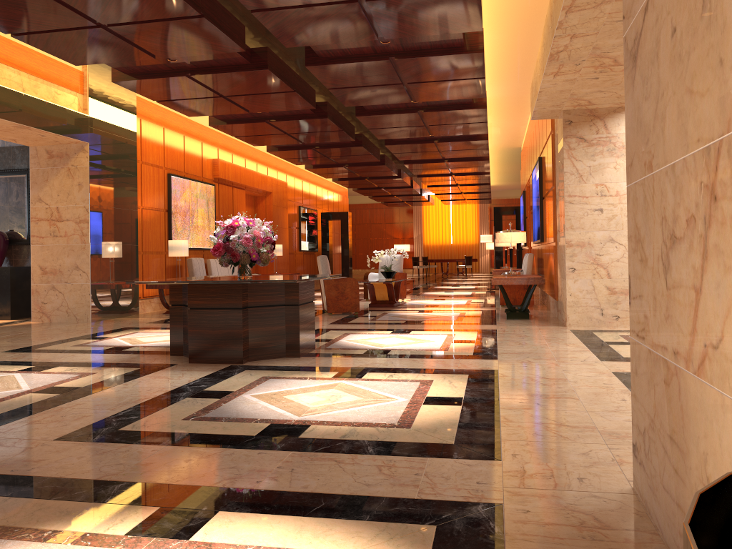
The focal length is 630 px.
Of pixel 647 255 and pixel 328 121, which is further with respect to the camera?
pixel 328 121

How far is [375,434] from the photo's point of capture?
10.9 feet

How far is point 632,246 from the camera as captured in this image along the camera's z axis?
2430 millimetres

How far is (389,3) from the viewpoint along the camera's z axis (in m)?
5.90

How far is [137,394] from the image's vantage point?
14.5 feet

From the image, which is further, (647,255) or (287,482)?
(287,482)

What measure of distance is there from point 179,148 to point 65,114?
3465mm

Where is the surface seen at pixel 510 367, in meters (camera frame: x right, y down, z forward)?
(1.19, 0.97, 5.22)

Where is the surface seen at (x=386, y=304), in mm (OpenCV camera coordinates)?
(370, 998, 11490)

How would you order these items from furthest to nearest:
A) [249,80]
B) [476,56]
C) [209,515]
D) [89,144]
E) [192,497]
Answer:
[89,144], [249,80], [476,56], [192,497], [209,515]

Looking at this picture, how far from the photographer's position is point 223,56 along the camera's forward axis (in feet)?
25.0

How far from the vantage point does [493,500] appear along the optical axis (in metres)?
2.40

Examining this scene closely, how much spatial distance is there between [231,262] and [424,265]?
2343 cm

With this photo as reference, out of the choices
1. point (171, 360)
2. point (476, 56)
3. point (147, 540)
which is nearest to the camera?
point (147, 540)

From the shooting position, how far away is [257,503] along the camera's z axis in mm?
2409

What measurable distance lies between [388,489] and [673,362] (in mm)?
1214

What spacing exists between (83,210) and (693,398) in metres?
9.55

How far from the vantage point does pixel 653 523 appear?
2.17 metres

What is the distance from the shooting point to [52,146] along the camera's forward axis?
32.1 ft

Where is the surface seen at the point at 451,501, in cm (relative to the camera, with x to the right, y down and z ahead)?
(32, 95, 240)

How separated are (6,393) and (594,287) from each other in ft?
21.0

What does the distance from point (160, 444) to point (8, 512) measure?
90 cm

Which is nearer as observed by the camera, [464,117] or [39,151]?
[39,151]
